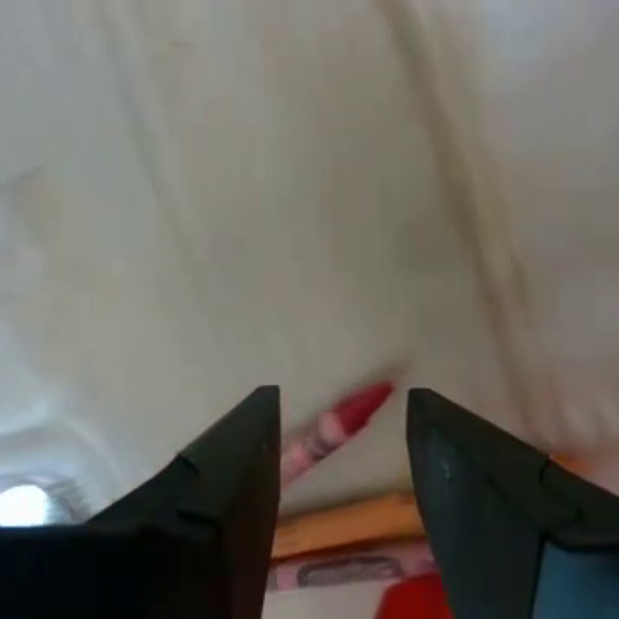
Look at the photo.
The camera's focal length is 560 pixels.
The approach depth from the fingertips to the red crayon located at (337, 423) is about 0.7 inches.
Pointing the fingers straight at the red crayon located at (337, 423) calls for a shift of 0.0 inches left and 0.5 inches down.
